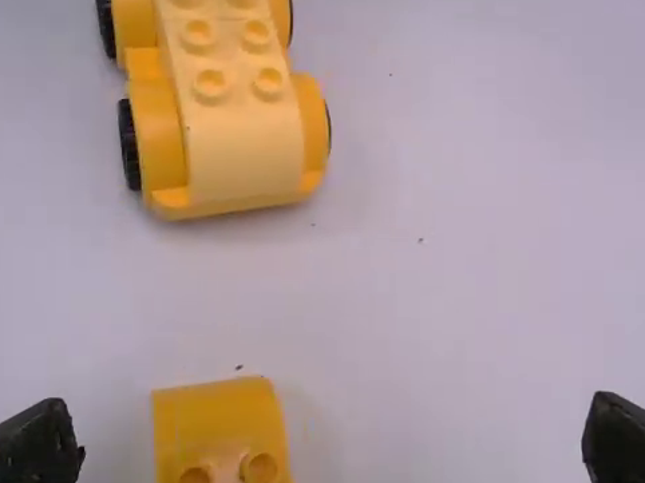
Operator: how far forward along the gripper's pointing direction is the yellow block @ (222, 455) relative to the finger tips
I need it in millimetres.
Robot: ~17 millimetres
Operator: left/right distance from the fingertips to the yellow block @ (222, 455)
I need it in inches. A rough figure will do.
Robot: 1 inch left
